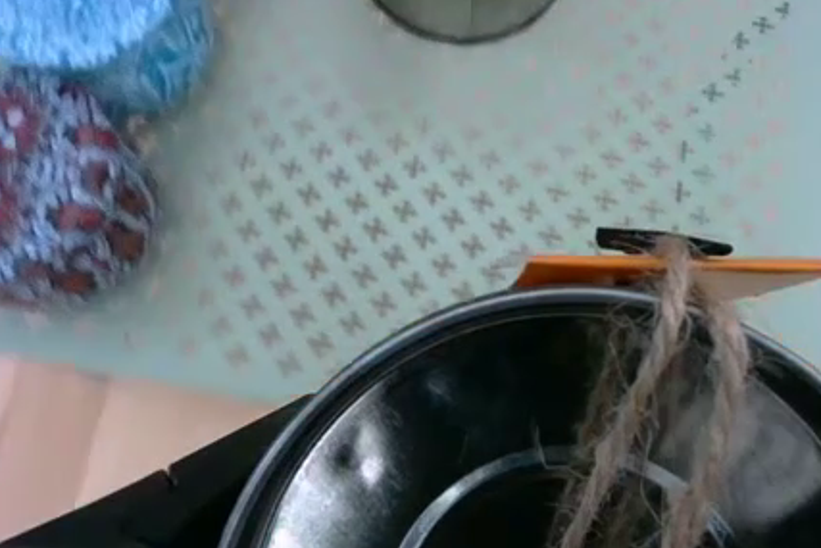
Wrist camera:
How far are you from the shiny dark tin near (562, 502)? Measure from the fingertips. Tell me briefly. It measures 37 millimeters.
